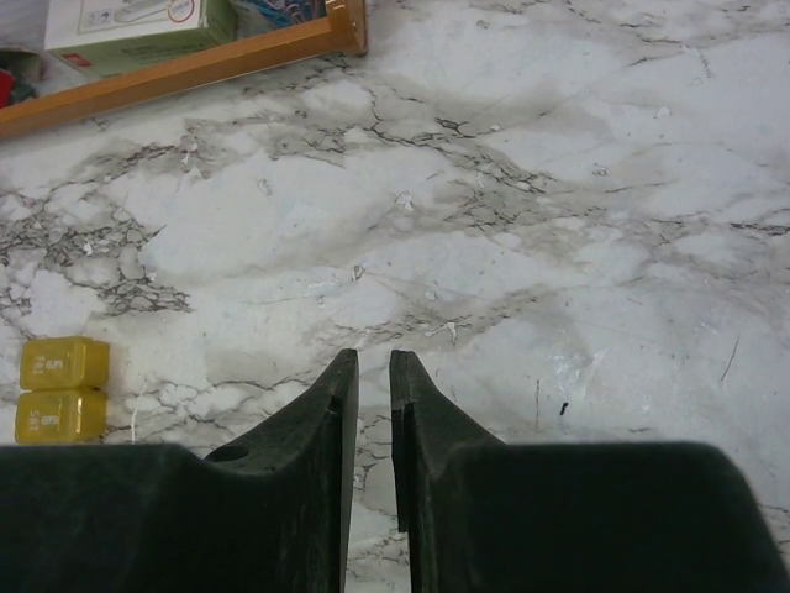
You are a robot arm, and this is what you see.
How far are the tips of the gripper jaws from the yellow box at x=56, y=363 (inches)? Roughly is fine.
Approximately 9 inches.
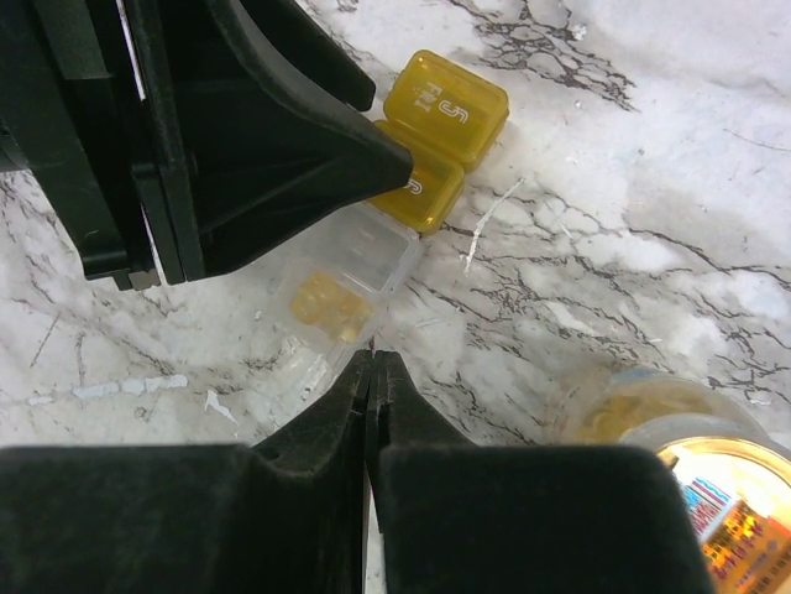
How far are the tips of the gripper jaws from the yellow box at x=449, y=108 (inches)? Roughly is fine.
Approximately 4 inches.
